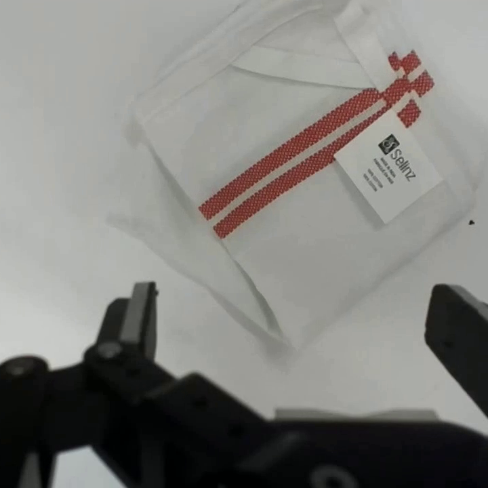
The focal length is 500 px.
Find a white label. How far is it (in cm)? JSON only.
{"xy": [383, 161], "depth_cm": 29.9}
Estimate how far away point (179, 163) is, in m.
0.303
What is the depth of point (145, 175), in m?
0.306
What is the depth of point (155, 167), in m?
0.304
